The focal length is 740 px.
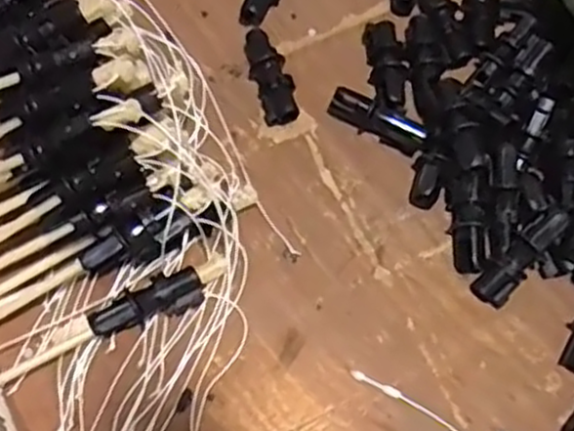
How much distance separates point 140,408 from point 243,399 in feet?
0.192

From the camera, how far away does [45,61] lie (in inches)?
16.53

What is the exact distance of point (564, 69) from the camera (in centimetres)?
50.2

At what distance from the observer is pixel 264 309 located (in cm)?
44.3

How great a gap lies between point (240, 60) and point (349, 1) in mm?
98

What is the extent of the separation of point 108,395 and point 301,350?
0.113 meters

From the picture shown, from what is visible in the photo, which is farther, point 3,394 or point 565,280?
point 565,280

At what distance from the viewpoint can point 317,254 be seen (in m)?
0.467

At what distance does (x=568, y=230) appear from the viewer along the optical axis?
45.4 centimetres

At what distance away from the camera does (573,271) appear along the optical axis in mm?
463

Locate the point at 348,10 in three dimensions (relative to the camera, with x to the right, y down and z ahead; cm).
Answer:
(4.5, -15.0, 55.0)

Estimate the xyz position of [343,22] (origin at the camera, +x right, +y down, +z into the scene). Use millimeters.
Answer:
(41, -139, 545)

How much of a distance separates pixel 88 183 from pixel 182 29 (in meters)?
0.172

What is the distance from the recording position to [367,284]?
46.1 cm

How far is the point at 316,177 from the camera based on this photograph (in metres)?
0.493

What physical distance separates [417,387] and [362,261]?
8.4cm

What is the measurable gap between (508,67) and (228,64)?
19.0 cm

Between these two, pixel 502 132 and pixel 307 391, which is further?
pixel 502 132

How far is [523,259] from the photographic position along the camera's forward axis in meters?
0.449

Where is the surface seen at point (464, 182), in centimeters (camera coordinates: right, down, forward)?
(11.1, -2.1, 47.1)

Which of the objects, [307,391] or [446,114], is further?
[446,114]
